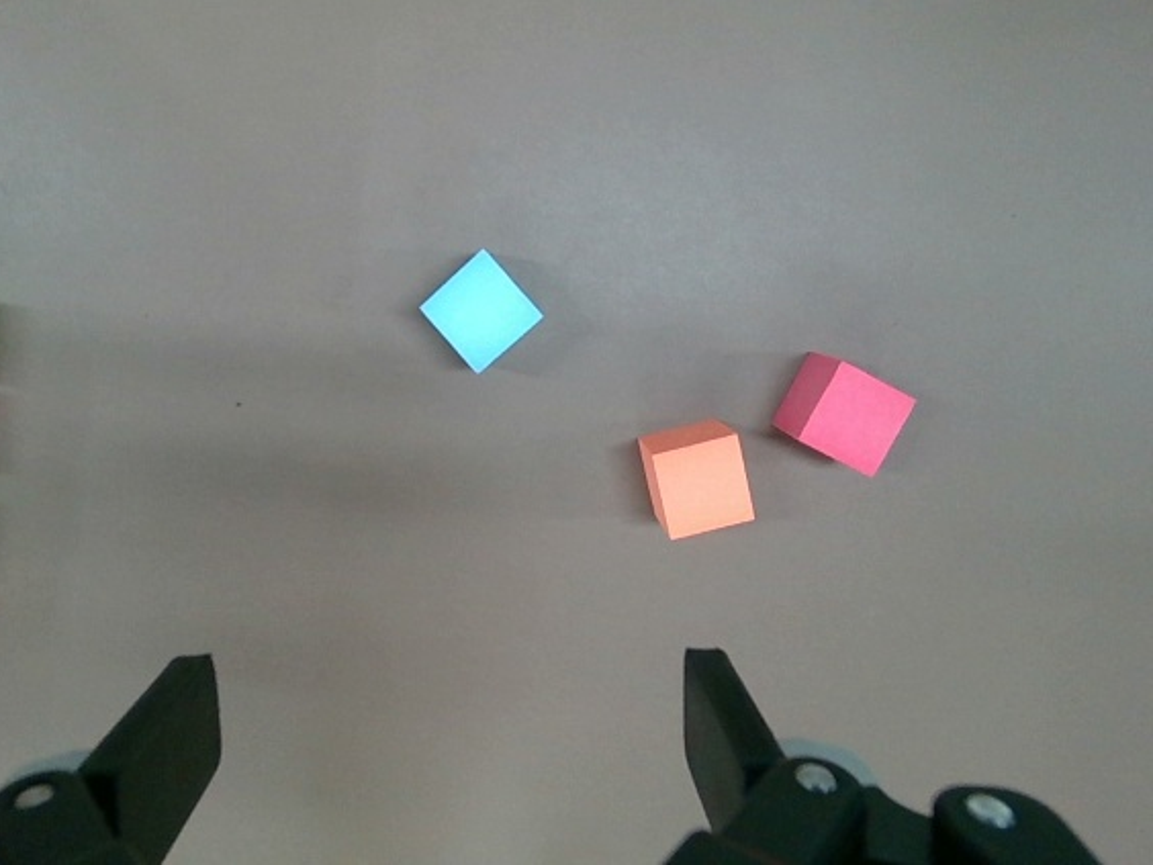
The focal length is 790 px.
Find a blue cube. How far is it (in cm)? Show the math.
Location: (479, 311)
Endpoints: (451, 278), (510, 345)
Apparent span = √((510 − 451)² + (345 − 278)²) = 89 px
Real span ≈ 6.0 cm
Depth = focal length × real span ÷ apparent span = 790 × 6.0 ÷ 89 = 53.3 cm
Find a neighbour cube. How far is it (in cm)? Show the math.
Location: (696, 475)
Endpoints: (648, 489), (744, 467)
Apparent span = √((744 − 648)² + (489 − 467)²) = 98 px
Real span ≈ 6.6 cm
Depth = focal length × real span ÷ apparent span = 790 × 6.6 ÷ 98 = 53.2 cm
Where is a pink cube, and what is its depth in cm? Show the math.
Location: (837, 410)
Endpoints: (791, 384), (894, 439)
Apparent span = √((894 − 791)² + (439 − 384)²) = 117 px
Real span ≈ 7.8 cm
Depth = focal length × real span ÷ apparent span = 790 × 7.8 ÷ 117 = 52.7 cm
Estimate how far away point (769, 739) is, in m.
0.117
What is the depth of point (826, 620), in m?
0.615
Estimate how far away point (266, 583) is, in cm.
60.8
